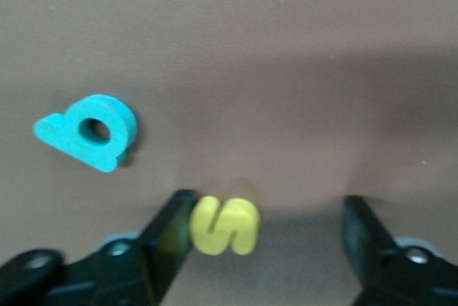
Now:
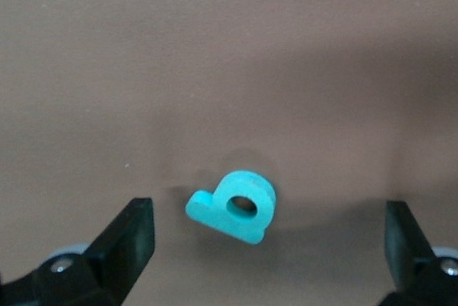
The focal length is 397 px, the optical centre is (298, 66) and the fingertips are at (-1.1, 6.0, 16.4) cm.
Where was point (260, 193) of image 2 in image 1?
[115, 117]
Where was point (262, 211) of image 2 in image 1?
[115, 137]
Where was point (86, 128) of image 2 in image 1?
out of view
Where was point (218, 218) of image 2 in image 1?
[67, 141]
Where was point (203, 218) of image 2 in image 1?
[52, 139]
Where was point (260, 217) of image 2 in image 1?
[114, 144]
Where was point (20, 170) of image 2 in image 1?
out of view
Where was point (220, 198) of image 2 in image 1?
[72, 119]
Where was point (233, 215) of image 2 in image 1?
[85, 139]
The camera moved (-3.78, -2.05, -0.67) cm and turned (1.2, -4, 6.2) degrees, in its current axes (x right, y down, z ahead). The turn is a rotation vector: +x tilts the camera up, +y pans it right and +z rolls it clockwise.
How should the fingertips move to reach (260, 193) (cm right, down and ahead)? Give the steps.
In image 1: (115, 117)
Lens distortion: small
Corrected for the turn = (115, 117) rotated by (-1.2, 4, -6.2) degrees = (154, 141)
Parallax in x = 154 − 260 = -106 px
Pixels from centre = 154 − 298 = -144 px
Depth = (focal length × move right − pixels from centre × move ahead) ÷ parallax = (397 × (-3.78) − (-144) × (-0.67)) ÷ (-106) = (-1500.66 − 96.48) ÷ (-106) = -1597.14 ÷ (-106) = 15.1 cm
Right of the camera = (x − centre x) × depth ÷ focal length = (260 − 298) × 15.1 ÷ 397 = -1.4 cm
Down from the camera = (y − centre y) × depth ÷ focal length = (193 − 66) × 15.1 ÷ 397 = 4.8 cm
Offset = (right, down, depth) − fingertips = (-1.4, 4.8, 15.1) − (-1.1, 6.0, 16.4) = (-0.3, -1.2, -1.3) cm
Is that point where the fingertips would close? maybe
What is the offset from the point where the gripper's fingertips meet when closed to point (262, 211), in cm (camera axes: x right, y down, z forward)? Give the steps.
In image 1: (115, 137)
Lens distortion: small
Corrected for the turn = (115, 137) rotated by (-1.2, 4, -6.2) degrees = (156, 161)
Parallax in x = 156 − 262 = -106 px
Pixels from centre = 156 − 298 = -142 px
Depth = (focal length × move right − pixels from centre × move ahead) ÷ parallax = (397 × (-3.78) − (-142) × (-0.67)) ÷ (-106) = (-1500.66 − 95.14) ÷ (-106) = -1595.8 ÷ (-106) = 15.1 cm
Right of the camera = (x − centre x) × depth ÷ focal length = (262 − 298) × 15.1 ÷ 397 = -1.4 cm
Down from the camera = (y − centre y) × depth ÷ focal length = (211 − 66) × 15.1 ÷ 397 = 5.5 cm
Offset = (right, down, depth) − fingertips = (-1.4, 5.5, 15.1) − (-1.1, 6.0, 16.4) = (-0.3, -0.5, -1.3) cm
Is that point where the fingertips would close? yes
